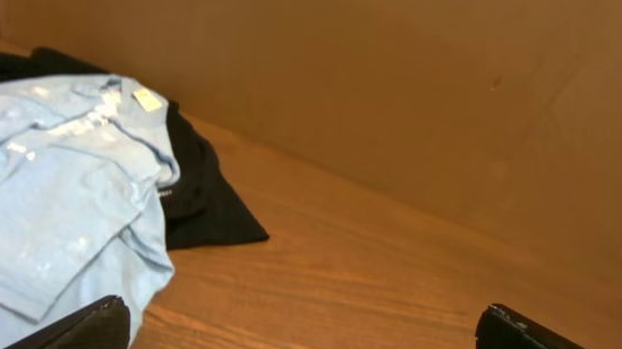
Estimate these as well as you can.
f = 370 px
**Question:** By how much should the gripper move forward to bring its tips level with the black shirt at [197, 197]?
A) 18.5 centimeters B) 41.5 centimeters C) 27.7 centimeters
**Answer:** C)

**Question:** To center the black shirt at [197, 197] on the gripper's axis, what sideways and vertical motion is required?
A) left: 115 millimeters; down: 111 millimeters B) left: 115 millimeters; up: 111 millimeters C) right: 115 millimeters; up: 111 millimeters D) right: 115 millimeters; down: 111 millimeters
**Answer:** A)

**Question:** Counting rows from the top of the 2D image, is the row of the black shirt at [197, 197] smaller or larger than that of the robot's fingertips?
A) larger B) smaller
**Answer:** B)

